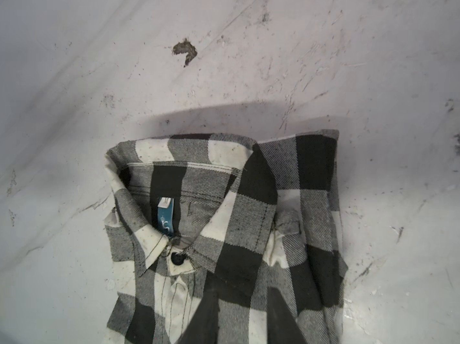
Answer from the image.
fingertips to the folded black-and-white check shirt at pixel (227, 203) - 76 mm.
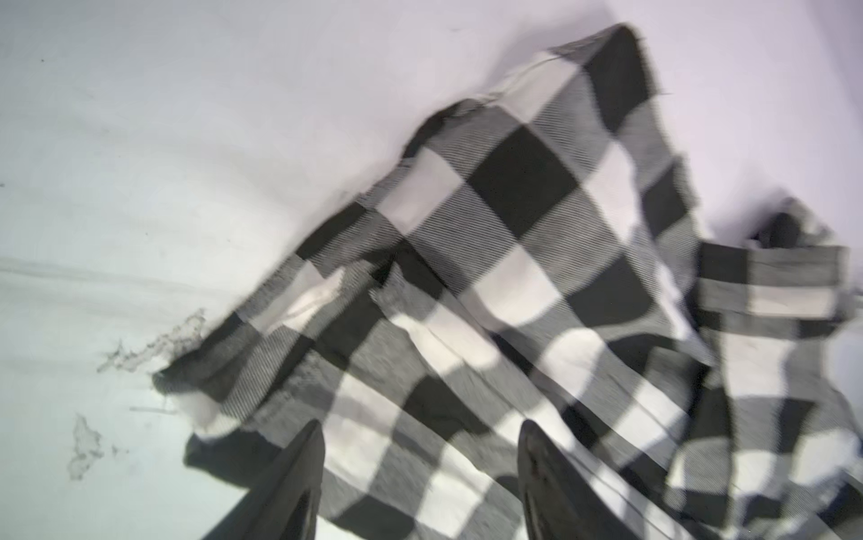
fingertips to the cloth at pixel (513, 224) - 99 mm.
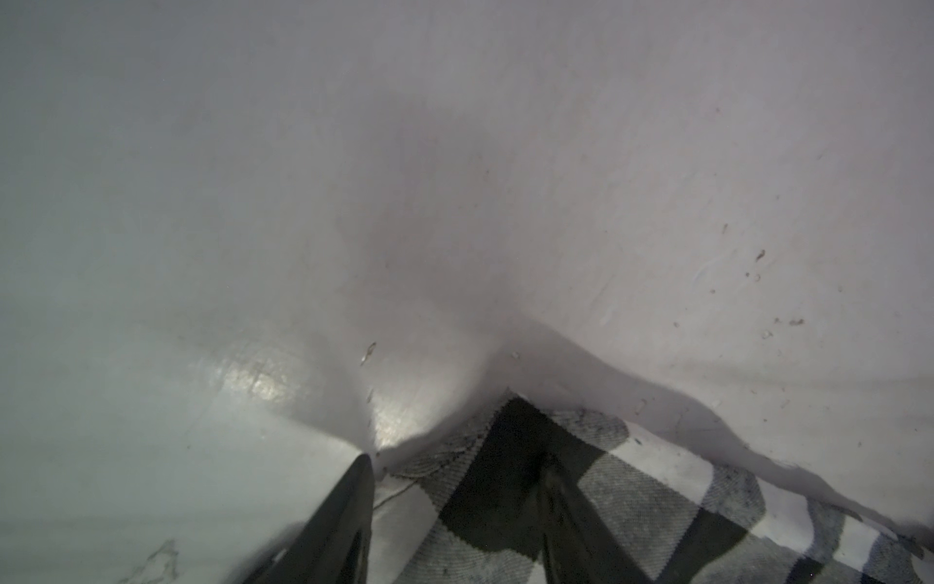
fingertips to the checked shirt at pixel (657, 498) - 75 mm.
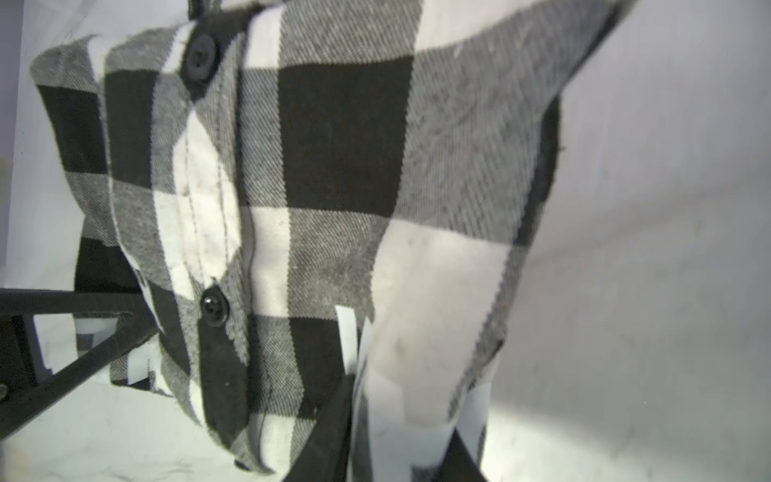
fingertips to the buttoned cloth at pixel (342, 167) - 71 mm.
